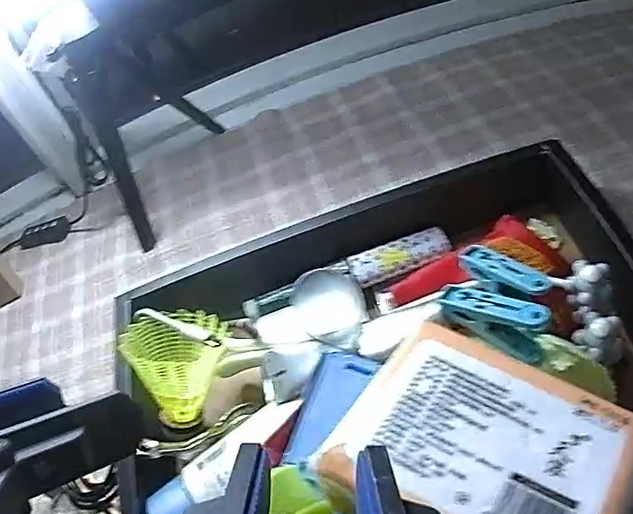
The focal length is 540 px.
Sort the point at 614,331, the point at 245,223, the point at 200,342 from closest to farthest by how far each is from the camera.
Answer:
the point at 614,331 < the point at 200,342 < the point at 245,223

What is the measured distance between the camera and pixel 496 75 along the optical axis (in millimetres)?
470

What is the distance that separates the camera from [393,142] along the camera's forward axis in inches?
17.59

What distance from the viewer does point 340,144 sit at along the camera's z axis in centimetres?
46.4

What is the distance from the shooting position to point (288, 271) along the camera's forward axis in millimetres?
365

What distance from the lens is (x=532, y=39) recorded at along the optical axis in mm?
495

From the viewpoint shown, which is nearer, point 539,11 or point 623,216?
point 623,216

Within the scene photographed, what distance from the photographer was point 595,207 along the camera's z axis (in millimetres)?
298

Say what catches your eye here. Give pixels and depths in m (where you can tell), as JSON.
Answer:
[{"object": "black table leg", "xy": [120, 175], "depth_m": 0.429}, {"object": "orange packet", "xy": [494, 463]}, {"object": "yellow-green mesh basket", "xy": [171, 368]}]

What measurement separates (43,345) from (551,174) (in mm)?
430

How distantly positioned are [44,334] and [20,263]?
12.6cm

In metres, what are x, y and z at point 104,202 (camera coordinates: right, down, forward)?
(-0.215, -0.060, 0.517)

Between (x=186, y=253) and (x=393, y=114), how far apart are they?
21.9cm

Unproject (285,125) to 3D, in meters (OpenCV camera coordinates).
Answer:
(-0.030, -0.127, 0.505)

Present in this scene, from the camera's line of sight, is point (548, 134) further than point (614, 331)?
Yes

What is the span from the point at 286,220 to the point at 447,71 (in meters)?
0.226

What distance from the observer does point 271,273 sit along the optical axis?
364 mm

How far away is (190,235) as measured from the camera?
447mm
